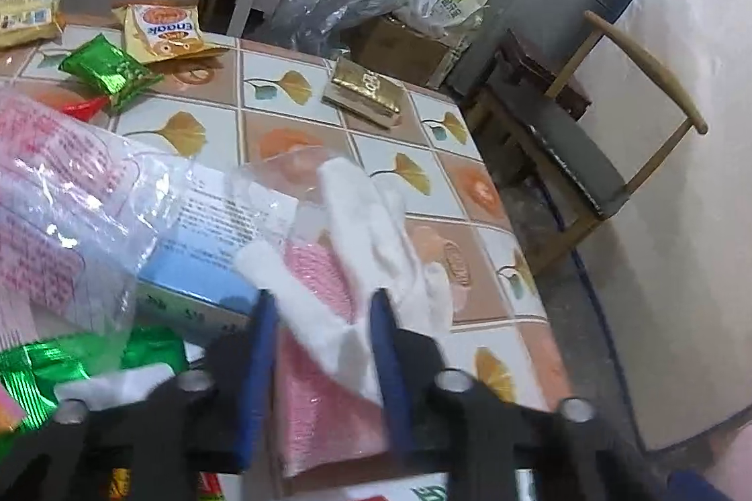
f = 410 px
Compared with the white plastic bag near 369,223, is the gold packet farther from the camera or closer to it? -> farther
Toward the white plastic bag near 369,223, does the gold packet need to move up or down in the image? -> down
